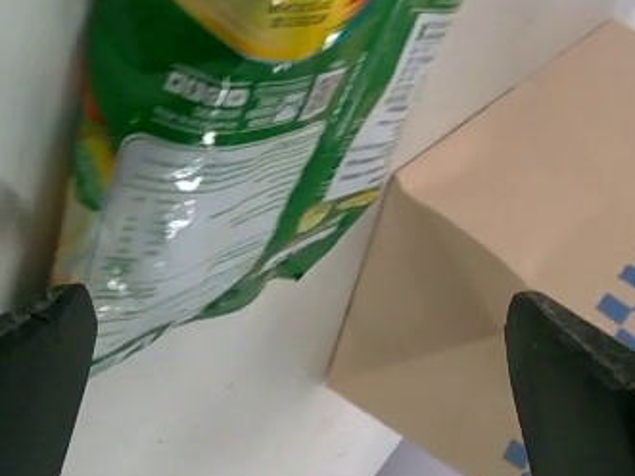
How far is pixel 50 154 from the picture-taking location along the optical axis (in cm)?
15.4

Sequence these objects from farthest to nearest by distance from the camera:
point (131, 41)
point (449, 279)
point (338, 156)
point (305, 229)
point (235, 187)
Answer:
point (449, 279) > point (305, 229) > point (338, 156) > point (235, 187) > point (131, 41)

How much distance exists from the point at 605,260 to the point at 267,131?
0.214m

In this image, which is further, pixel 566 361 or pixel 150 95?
pixel 150 95

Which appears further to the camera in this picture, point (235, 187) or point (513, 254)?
point (513, 254)

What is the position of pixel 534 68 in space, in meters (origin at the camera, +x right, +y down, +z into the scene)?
(0.121, -0.095, 0.416)

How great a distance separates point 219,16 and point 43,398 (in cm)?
7.2

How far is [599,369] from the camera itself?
10.0cm

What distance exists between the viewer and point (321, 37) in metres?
0.148

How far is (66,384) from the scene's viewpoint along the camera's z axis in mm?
137

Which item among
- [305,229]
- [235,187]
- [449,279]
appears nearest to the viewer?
[235,187]

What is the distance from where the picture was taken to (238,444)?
359 millimetres

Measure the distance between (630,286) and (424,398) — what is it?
12.4 cm

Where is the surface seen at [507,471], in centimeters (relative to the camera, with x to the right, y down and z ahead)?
(9.4, 11.4, 37.2)

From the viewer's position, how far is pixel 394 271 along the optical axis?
354mm

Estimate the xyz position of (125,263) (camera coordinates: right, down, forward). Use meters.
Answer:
(-0.040, 0.005, 0.160)

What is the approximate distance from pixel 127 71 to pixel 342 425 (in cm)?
42.0

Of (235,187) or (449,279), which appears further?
(449,279)

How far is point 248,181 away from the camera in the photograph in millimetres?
166

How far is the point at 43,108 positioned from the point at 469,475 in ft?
1.002

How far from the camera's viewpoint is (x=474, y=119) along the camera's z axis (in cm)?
37.4

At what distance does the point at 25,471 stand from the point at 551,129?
32.7 cm

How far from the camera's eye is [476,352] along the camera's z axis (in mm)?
367
